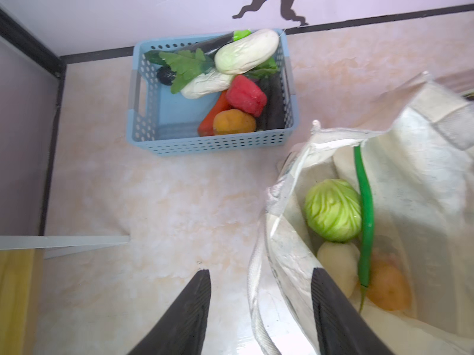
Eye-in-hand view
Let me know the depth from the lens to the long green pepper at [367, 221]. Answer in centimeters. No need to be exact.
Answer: 30 centimeters
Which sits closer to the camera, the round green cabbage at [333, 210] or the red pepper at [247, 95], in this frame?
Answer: The round green cabbage
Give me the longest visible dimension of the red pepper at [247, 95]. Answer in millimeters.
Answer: 76 millimeters
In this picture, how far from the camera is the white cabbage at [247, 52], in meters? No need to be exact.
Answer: 0.35 meters
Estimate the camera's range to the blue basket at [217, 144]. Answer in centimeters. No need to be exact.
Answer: 37 centimeters
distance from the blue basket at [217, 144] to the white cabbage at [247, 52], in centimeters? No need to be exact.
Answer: 16 centimeters
